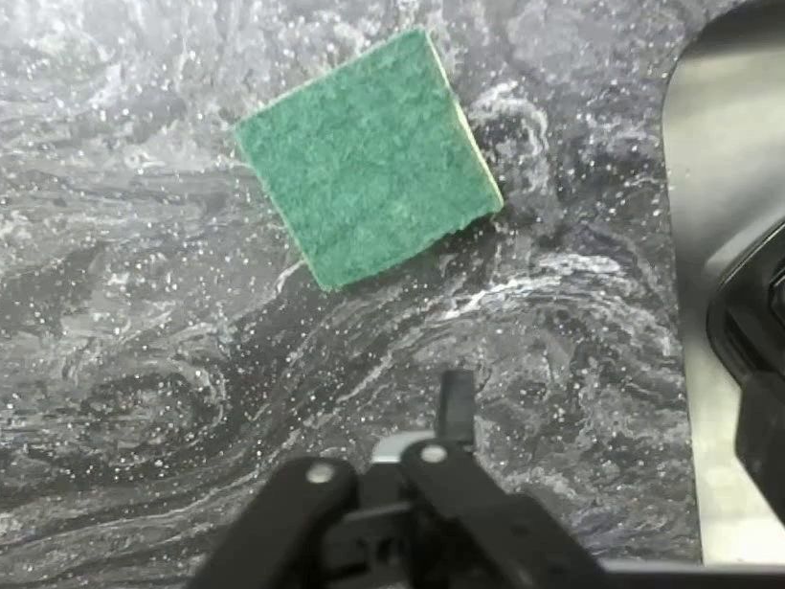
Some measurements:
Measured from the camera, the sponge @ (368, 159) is 25.5 cm away.
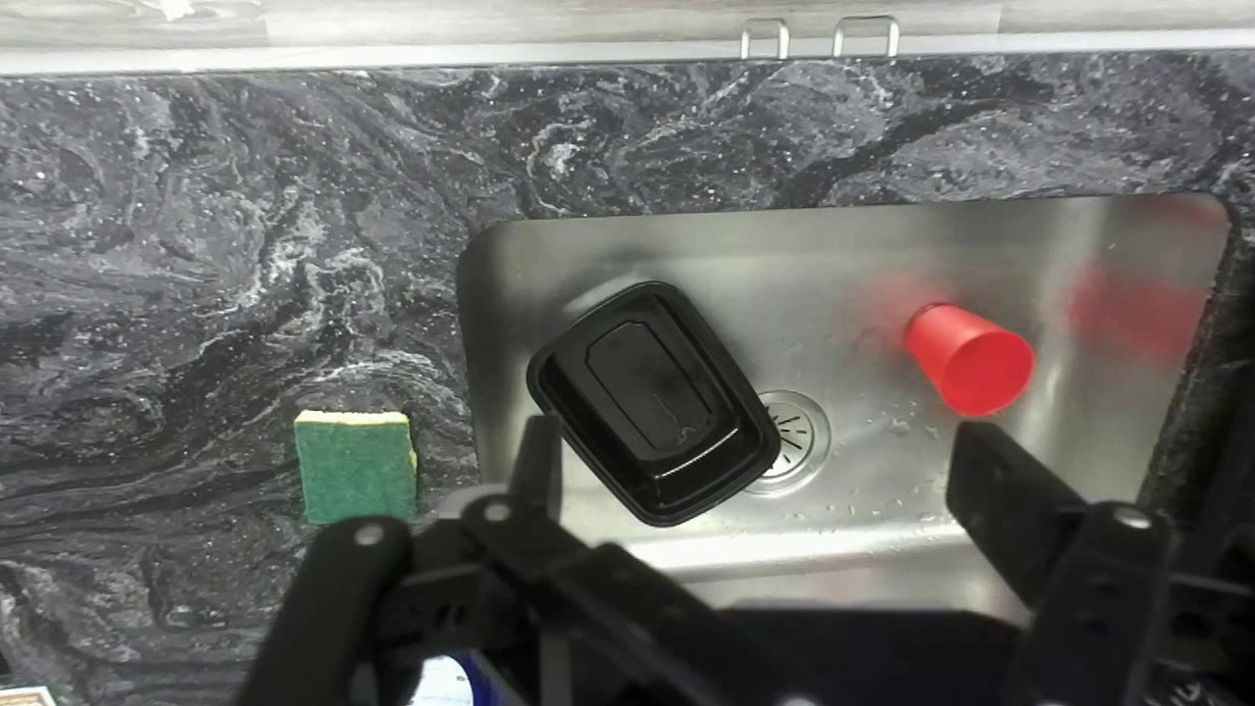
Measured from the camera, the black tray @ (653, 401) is 64.4 cm away.
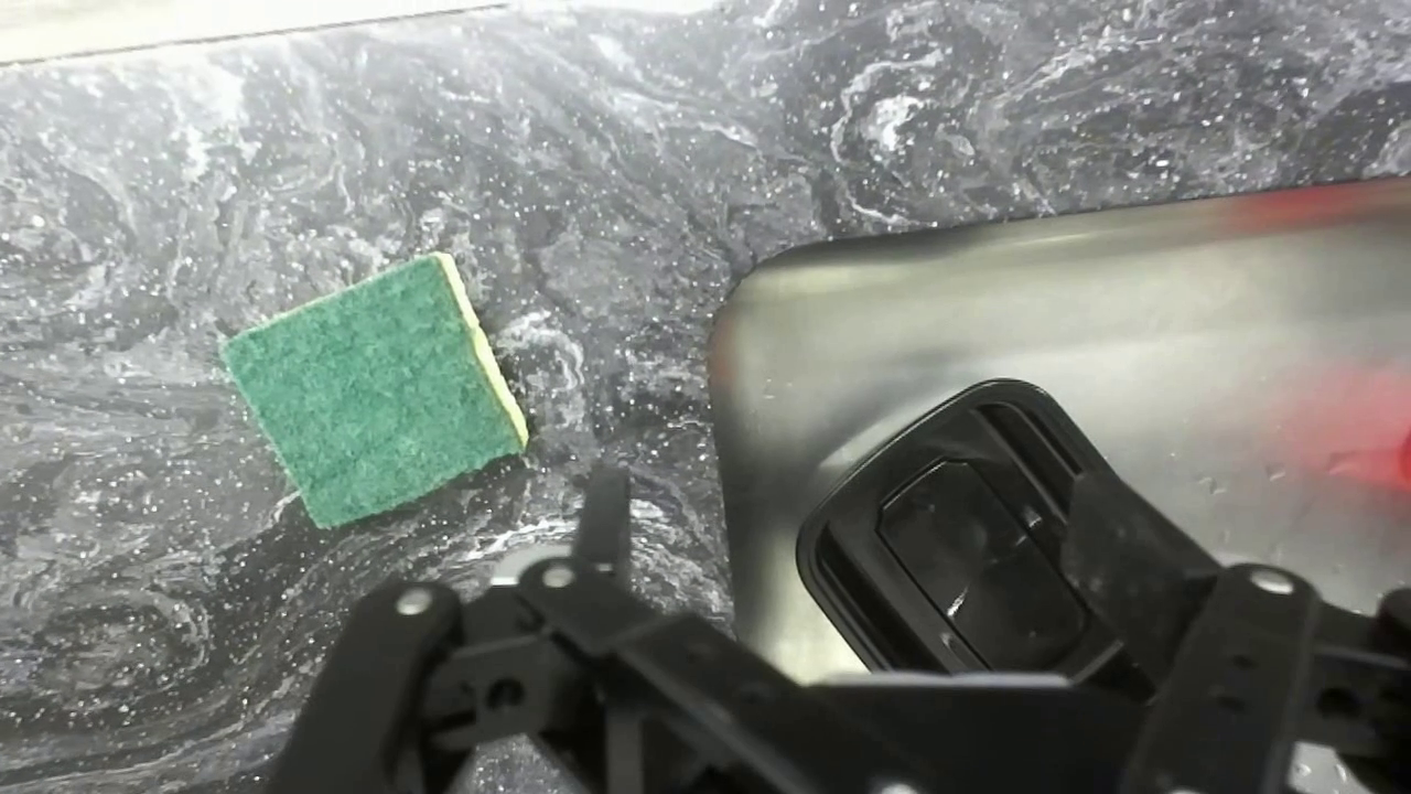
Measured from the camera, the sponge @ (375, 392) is 26.5 cm away.
